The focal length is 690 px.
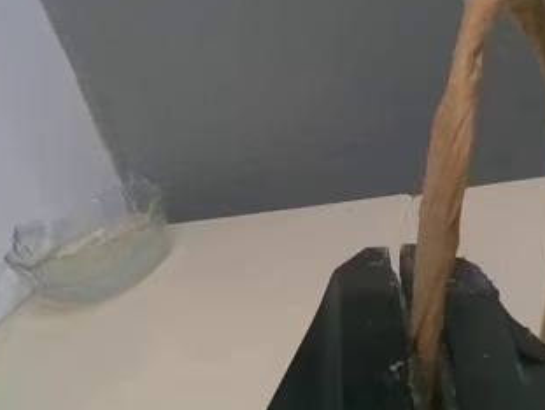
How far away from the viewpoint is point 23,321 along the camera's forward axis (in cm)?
70.6

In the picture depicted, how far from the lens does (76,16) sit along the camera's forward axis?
0.808 m

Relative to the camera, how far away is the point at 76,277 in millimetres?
684

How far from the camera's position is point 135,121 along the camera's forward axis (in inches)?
33.08

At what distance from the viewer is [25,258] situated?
72.7 cm

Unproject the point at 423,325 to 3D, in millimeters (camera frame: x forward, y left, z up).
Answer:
(70, -15, -12)

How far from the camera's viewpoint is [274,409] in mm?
68

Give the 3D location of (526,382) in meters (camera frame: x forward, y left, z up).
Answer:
(0.063, -0.024, -0.017)

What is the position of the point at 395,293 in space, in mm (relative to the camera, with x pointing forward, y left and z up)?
(75, -13, -10)

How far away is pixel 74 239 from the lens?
774 millimetres

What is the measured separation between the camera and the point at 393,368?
0.064 meters

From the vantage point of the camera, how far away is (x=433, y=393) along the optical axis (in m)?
0.065
